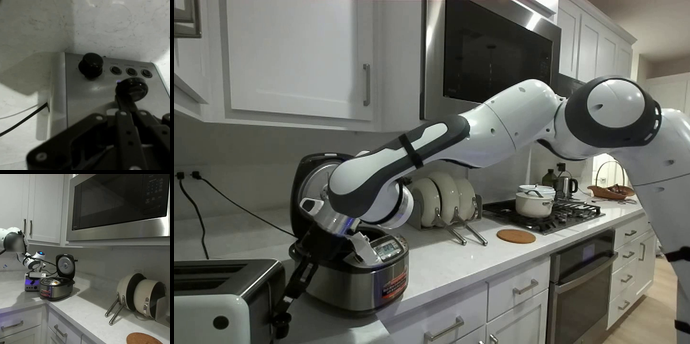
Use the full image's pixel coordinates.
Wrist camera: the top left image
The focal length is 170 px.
Tell me if the black knob @ x=91, y=63 would slide into a 1.4 centimeters opening without touching the sides.
No.
How far off is the black knob @ x=91, y=63 from whoever took this picture, in cm? No need to be exact. Answer in a sentence.
The distance from the camera to the black knob @ x=91, y=63 comes out to 19 centimeters.
The buttons @ x=131, y=72 or the toaster @ x=84, y=100: which one is farther away from the camera? Answer in a sentence.
Given the buttons @ x=131, y=72 and the toaster @ x=84, y=100, the farther one from the lens is the buttons.
distance from camera to the lever @ x=137, y=88, in cm? No need to be exact. Answer in a sentence.
Looking through the camera, the lever @ x=137, y=88 is about 16 centimeters away.
